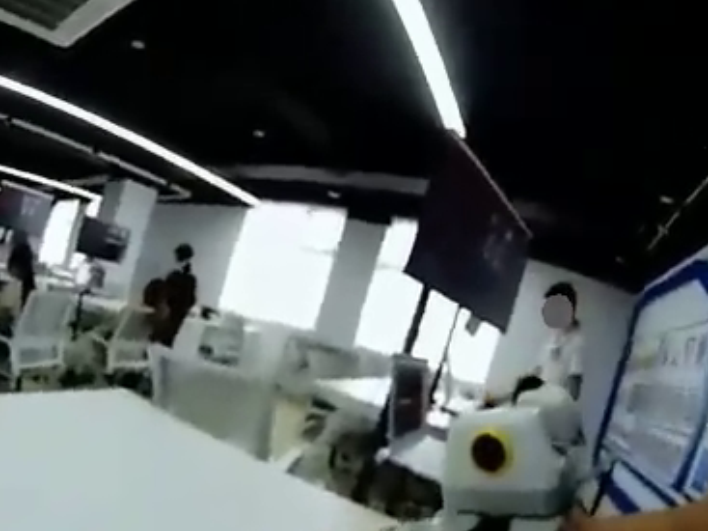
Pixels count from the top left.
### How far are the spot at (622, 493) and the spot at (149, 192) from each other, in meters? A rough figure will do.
The distance is about 7.22 meters.

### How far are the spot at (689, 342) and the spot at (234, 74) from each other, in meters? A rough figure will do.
The distance is about 4.01 meters.

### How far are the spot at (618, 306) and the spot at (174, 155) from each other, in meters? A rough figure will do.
The distance is about 5.33 meters.

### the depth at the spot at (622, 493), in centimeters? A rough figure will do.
The spot at (622, 493) sits about 223 centimeters away.

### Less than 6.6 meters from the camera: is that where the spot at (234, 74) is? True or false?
true

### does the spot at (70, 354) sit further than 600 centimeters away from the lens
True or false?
false

